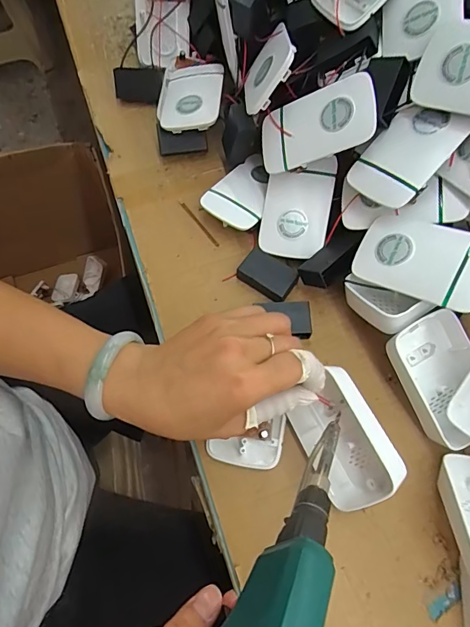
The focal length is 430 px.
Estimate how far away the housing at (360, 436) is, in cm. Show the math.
Opposite edges: (325, 368), (400, 486)
Actual span ≈ 10.2 cm
Span in the image = √((400 − 325)² + (486 − 368)²) = 140 px
Distance from the camera = focal length × actual span / span in the image = 430 × 10.2 / 140 = 31.3 cm
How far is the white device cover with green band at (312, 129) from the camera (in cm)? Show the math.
Opposite edges: (262, 150), (376, 101)
Actual span ≈ 10.1 cm
Span in the image = √((376 − 262)² + (150 − 101)²) = 124 px
Distance from the camera = focal length × actual span / span in the image = 430 × 10.1 / 124 = 35.0 cm
